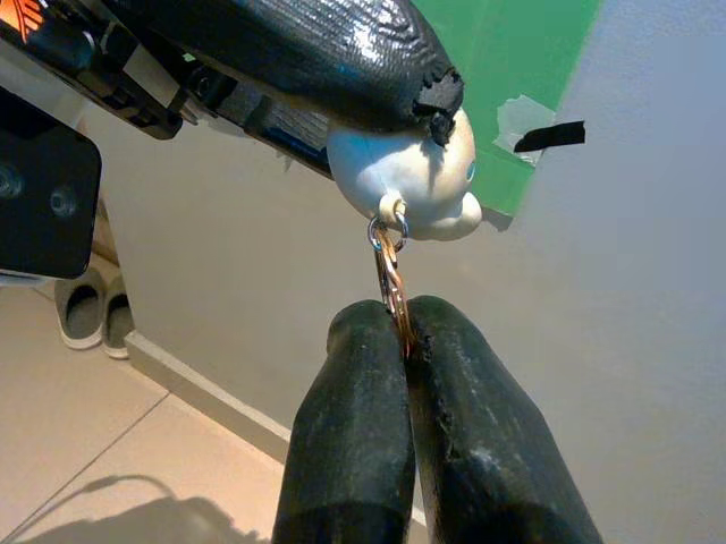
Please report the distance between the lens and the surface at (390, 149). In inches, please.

Approx. 3.5 in.

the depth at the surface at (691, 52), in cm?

Approx. 30.8 cm.

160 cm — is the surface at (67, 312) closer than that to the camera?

Yes.

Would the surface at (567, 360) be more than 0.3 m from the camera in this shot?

Yes.

